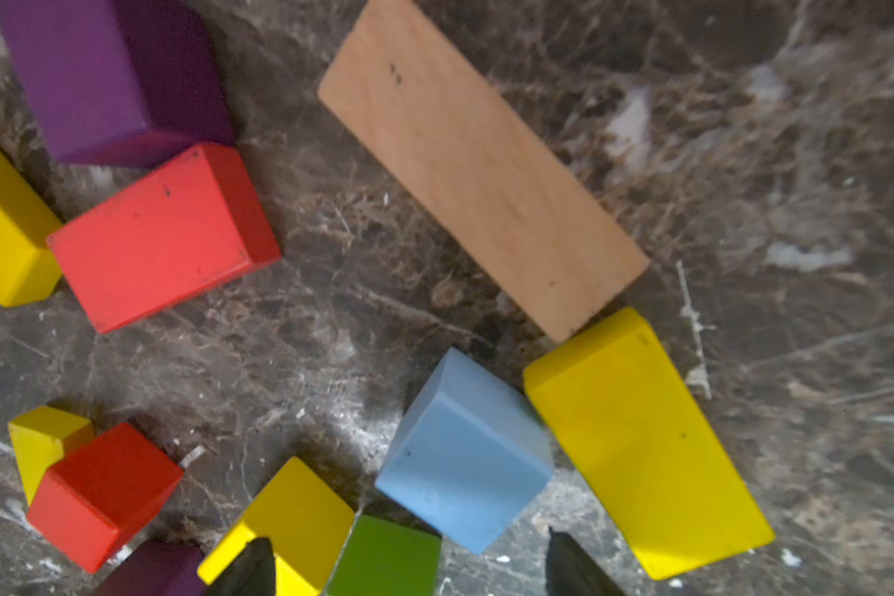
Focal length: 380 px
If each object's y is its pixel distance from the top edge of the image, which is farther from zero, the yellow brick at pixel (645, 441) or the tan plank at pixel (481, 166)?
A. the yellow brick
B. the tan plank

A

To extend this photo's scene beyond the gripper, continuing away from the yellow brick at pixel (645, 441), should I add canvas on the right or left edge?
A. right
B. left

B

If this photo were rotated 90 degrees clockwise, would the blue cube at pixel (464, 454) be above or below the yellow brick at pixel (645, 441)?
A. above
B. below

A

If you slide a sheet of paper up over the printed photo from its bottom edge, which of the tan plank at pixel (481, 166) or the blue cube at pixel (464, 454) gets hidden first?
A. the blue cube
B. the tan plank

A

